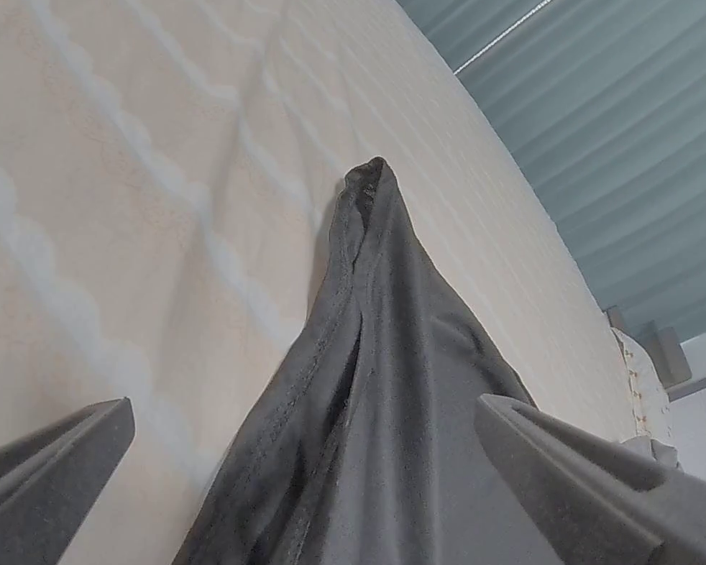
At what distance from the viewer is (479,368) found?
1.050 feet

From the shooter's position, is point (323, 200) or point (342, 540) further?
point (323, 200)

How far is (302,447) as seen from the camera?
0.163 meters

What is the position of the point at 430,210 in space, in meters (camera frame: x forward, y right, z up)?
(0.393, 0.083, 0.075)

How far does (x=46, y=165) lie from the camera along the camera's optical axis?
0.384 feet

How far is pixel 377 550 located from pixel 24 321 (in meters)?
0.189

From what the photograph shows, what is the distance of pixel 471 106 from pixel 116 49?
3.396 feet

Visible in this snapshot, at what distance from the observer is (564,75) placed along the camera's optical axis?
1.237 meters

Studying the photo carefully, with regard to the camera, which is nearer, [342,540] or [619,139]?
[342,540]

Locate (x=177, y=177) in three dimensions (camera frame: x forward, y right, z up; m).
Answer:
(0.166, -0.086, 0.051)

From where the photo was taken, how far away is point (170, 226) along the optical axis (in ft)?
0.503

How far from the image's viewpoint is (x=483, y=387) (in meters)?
0.313

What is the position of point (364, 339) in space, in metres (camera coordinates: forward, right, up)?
(0.214, 0.006, -0.032)

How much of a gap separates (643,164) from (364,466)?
1747 mm

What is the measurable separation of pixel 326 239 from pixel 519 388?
0.242m

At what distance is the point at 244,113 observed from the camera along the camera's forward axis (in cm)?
22.3

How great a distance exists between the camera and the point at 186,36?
0.697 feet

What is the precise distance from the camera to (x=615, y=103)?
122.7 centimetres

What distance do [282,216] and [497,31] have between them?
4.981ft

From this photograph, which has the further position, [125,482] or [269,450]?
[269,450]

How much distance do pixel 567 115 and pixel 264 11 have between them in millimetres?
1449

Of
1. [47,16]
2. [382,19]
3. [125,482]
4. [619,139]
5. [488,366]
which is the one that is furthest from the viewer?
[619,139]

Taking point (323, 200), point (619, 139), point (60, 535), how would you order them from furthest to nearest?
point (619, 139) > point (323, 200) > point (60, 535)
